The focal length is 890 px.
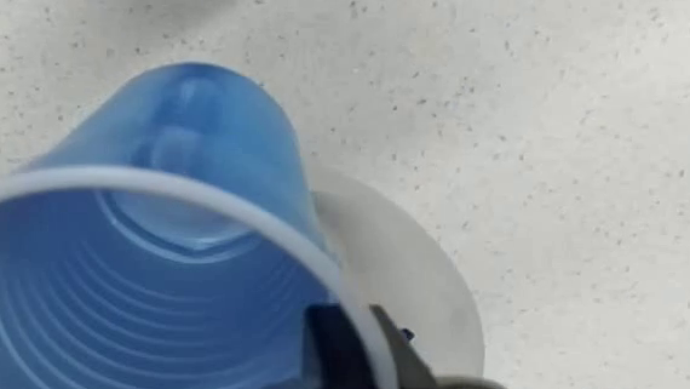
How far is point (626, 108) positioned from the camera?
463mm

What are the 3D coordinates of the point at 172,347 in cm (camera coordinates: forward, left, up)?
(21.4, 4.2, -3.8)

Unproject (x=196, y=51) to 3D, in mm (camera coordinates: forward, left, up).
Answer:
(419, 70, 67)

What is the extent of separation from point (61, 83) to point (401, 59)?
0.161 meters

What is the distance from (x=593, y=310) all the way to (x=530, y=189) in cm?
8.6

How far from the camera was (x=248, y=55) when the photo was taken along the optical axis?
1.390 feet

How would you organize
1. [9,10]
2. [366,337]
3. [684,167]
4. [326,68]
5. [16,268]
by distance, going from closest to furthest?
[366,337], [16,268], [9,10], [326,68], [684,167]

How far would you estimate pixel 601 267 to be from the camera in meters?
0.499

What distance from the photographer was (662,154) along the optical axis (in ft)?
1.561

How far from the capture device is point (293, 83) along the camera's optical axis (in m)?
0.433

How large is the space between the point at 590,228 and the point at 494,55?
111mm

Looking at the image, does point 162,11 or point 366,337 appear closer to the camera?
point 366,337

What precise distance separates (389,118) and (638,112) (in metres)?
0.119

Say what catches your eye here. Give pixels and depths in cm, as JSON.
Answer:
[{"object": "bowl", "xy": [413, 256], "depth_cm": 47.6}, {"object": "cup", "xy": [136, 330], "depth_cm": 21.4}]

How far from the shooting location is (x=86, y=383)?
194 mm

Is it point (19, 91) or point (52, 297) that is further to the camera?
point (19, 91)

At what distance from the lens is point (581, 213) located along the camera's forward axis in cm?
48.4

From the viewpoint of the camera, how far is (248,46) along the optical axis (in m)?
0.422
